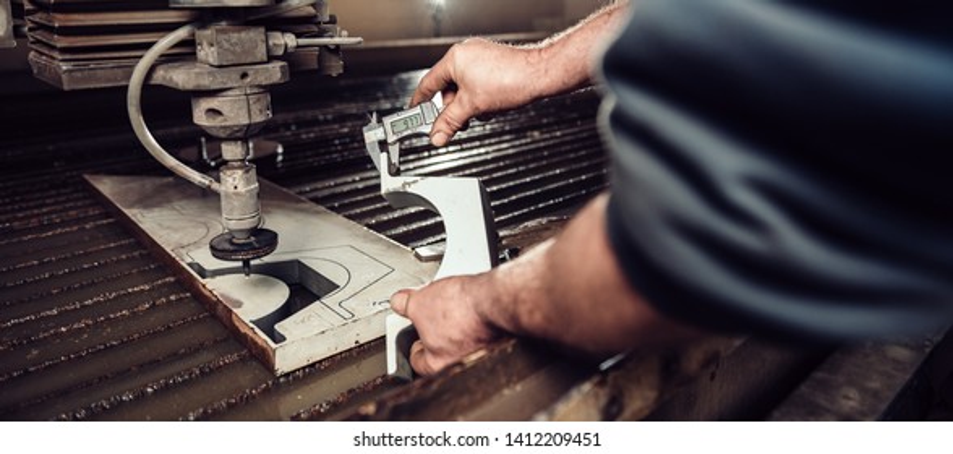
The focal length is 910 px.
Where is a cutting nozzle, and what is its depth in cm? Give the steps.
Pixel: (243, 247)
Edges: (211, 250), (276, 244)
Size in pixels = √((276 − 211)² + (250 − 244)²) = 65 px
Physical size ≈ 7.5 cm
Distance from the camera = focal length × physical size ÷ size in pixels = 910 × 7.5 ÷ 65 = 105.0 cm
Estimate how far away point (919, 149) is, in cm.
56.6
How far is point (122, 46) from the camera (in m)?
1.02
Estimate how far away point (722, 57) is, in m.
0.57
